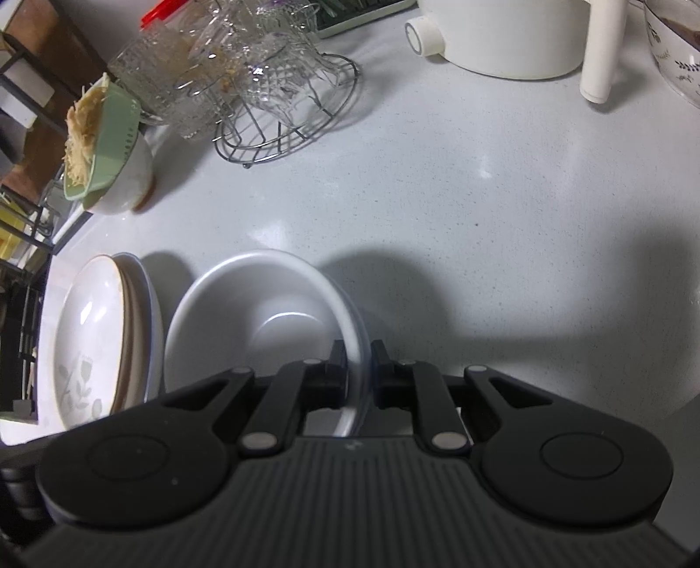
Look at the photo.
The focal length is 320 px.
[request] From this vantage point, how far off is the green strainer at (110,140)? (Unit: m)
[reply] Close to 0.242 m.
[request] Can you tell me whether the ceramic bowl at (131,184) or the surface at (371,288) is closer to the camera?
[reply] The surface at (371,288) is closest.
[request] What's the camera depth reading for the speckled white countertop at (481,210)? (Unit: m)
[reply] The speckled white countertop at (481,210) sits about 0.195 m away.
[request] If I'm looking through this camera, how far away is the surface at (380,383)? (Unit: m)
[reply] I'd estimate 0.095 m.
[request] Straight-line distance, the speckled white countertop at (481,210) to the green strainer at (110,140)? (Unit: m)
[reply] Close to 0.346 m.
[request] What depth does the camera see the surface at (400,378) at? (Unit: m)
[reply] Roughly 0.094 m from the viewpoint.
[request] Find the depth of the surface at (378,263). (Unit: m)
[reply] Depth: 0.206 m.
[request] I need to know which is nearer the camera, the surface at (383,303) or the surface at (295,253).
[reply] The surface at (383,303), by the look of it.
